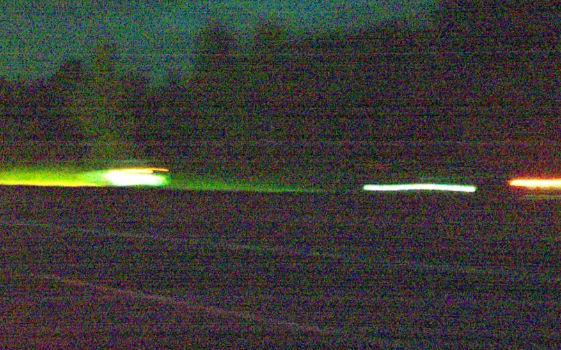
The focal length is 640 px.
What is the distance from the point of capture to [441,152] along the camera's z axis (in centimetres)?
3561

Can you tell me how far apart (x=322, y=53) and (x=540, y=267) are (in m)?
28.8

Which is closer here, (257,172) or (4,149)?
(257,172)

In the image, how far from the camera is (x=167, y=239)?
1206 centimetres

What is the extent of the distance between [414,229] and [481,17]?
23603 millimetres

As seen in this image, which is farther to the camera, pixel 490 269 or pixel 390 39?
pixel 390 39

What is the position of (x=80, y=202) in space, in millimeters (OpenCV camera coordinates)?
(-4838, 657, 15024)

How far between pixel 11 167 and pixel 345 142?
40.1m

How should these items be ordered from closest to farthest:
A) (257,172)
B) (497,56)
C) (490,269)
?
(490,269)
(497,56)
(257,172)

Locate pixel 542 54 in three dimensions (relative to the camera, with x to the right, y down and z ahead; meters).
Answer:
(10.68, -4.87, 27.81)

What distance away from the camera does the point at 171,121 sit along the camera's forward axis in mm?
52874

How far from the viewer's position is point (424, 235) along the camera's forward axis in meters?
10.2

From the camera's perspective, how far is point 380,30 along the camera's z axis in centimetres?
3623

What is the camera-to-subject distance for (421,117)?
123 feet

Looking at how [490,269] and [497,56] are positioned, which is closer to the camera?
[490,269]

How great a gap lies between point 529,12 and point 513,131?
5.45 metres

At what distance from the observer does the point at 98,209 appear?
14666 mm

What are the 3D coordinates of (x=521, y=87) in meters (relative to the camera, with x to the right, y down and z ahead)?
(10.43, -3.77, 29.38)

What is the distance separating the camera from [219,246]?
436 inches

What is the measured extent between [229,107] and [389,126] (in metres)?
11.0

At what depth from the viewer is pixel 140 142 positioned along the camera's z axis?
5702 centimetres

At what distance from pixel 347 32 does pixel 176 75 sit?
1457 inches

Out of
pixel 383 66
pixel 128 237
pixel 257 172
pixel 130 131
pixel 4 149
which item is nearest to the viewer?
pixel 128 237
